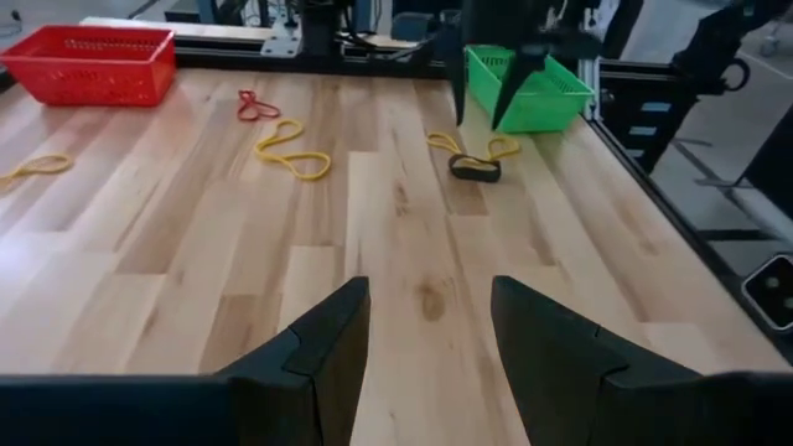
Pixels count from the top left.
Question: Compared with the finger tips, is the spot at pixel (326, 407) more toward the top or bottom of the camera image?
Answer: Bottom.

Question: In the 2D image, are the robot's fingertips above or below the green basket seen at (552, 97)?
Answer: Below.

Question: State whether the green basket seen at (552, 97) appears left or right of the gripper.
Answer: Right.

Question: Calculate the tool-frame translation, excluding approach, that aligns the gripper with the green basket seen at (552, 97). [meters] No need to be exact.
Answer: Right 0.17 m, then up 0.04 m.

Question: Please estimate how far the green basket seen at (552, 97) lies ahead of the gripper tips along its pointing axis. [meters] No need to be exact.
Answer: Around 0.39 m.

